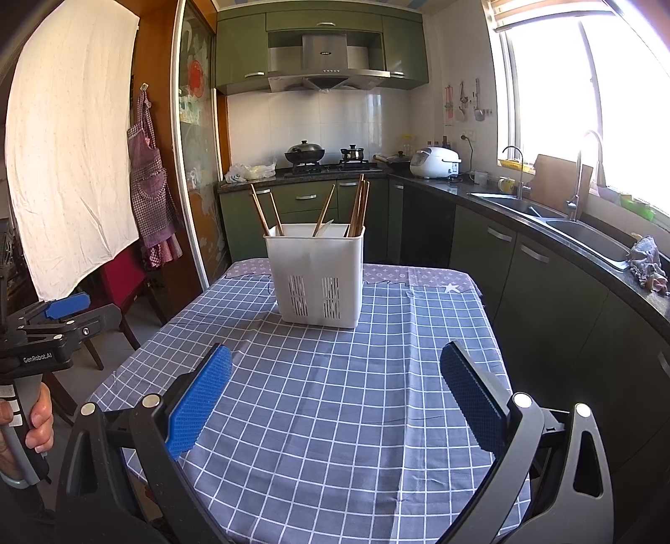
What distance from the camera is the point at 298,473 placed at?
0.206 m

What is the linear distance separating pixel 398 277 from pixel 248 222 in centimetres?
154.4

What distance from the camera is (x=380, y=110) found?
202.8 cm

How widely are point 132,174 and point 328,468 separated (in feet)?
4.899

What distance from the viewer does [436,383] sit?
29.9 centimetres

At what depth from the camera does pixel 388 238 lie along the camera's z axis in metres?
2.043

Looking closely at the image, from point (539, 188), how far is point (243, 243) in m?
2.015

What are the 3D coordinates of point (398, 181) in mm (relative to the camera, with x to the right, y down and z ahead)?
(448, -649, 1655)

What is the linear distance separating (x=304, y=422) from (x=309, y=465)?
0.188 ft

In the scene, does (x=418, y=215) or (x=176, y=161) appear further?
(x=418, y=215)

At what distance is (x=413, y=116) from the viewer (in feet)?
6.638

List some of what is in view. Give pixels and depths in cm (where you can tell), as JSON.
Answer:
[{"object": "sink", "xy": [585, 230]}, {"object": "apron", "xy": [149, 176], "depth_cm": 100.1}, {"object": "pale utensil handle", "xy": [325, 226], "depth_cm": 39.6}, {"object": "white slotted utensil holder", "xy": [316, 276], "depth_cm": 37.5}, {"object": "checked tablecloth", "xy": [335, 398], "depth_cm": 29.5}]

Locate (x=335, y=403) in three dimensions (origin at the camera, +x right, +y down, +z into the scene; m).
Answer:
(0.003, 0.155, 0.288)

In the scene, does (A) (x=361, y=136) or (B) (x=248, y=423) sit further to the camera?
(A) (x=361, y=136)

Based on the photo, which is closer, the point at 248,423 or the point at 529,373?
the point at 248,423

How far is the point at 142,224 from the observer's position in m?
1.074

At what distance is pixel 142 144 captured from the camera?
93.5cm

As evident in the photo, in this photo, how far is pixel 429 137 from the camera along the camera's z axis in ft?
6.125
